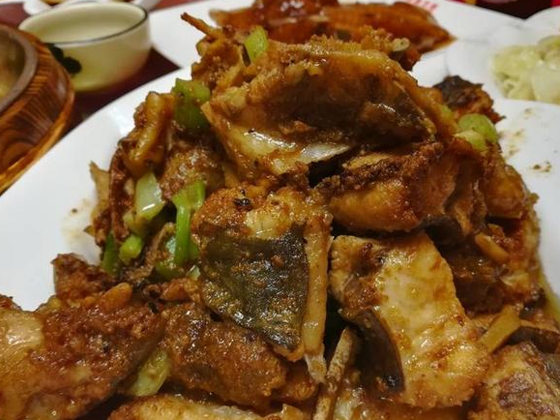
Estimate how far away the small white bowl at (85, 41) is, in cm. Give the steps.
Opposite edges: (19, 28), (149, 28)
True size ≈ 12.5 cm
Size in the image = 149 - 19 = 130 px
Focal length ≈ 520 px
Distance = focal length · true size / size in the image = 520 · 12.5 / 130 = 50.0 cm
